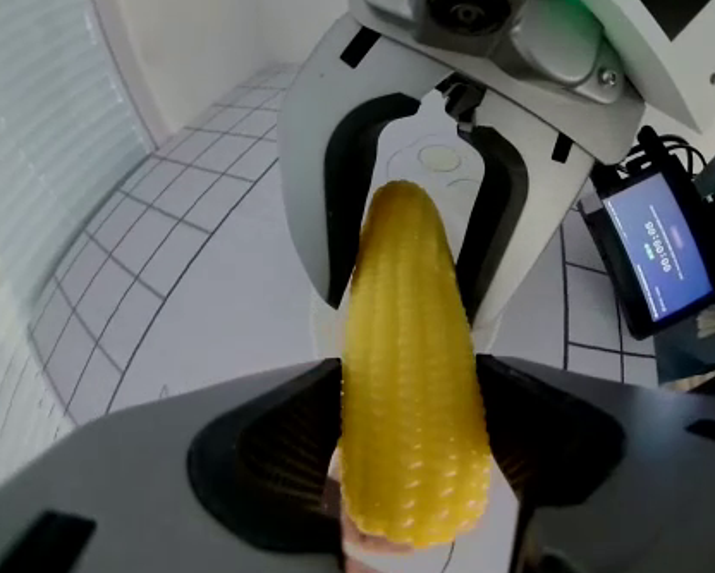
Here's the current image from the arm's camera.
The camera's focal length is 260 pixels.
Measured from the camera, the surface at column 557, row 215 is 8.4 cm away.
Looking through the camera, the corn cob at column 409, row 365 is about 6.5 cm away.
Along the camera's viewing axis, the surface at column 523, row 252 is 9.5 cm out.
Out of the surface at column 243, row 167 and the surface at column 595, row 346, the one further from the camera is the surface at column 243, row 167.
From the look of it, the surface at column 542, row 43 is 4.3 cm from the camera.
